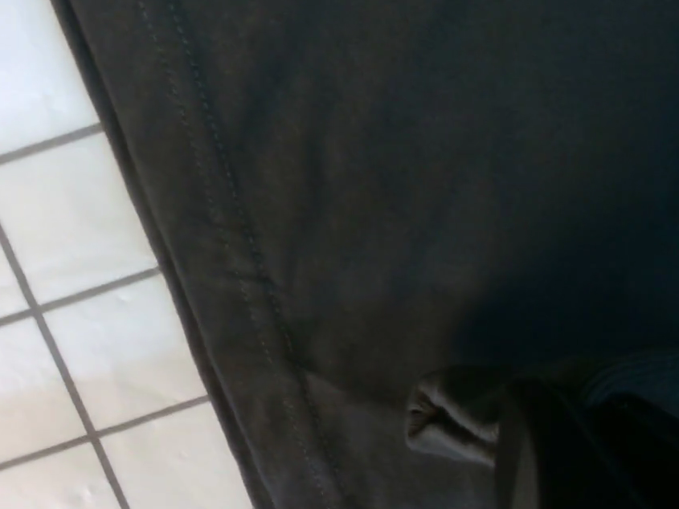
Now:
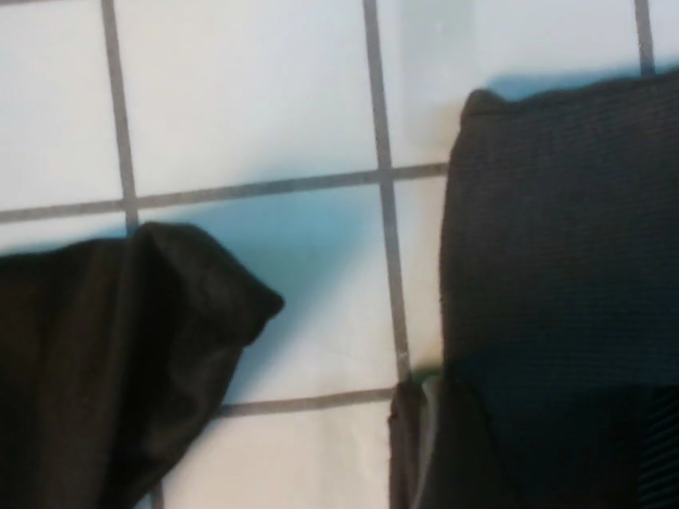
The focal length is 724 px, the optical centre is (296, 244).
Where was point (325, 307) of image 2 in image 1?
out of view
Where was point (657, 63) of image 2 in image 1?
out of view
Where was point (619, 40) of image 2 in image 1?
out of view
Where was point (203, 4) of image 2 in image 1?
out of view
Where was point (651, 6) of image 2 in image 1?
out of view
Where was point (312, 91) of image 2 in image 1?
out of view
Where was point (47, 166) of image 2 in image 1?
out of view
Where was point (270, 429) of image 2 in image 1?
out of view
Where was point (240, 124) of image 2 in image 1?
out of view
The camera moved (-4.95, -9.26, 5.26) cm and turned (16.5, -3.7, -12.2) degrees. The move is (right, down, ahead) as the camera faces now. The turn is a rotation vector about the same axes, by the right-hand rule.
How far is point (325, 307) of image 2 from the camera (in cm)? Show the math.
Match in image 1: out of view, so can't triangulate
Estimated depth ≈ 12.8 cm
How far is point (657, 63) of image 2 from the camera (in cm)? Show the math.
Match in image 1: out of view, so can't triangulate
Estimated depth ≈ 12.5 cm
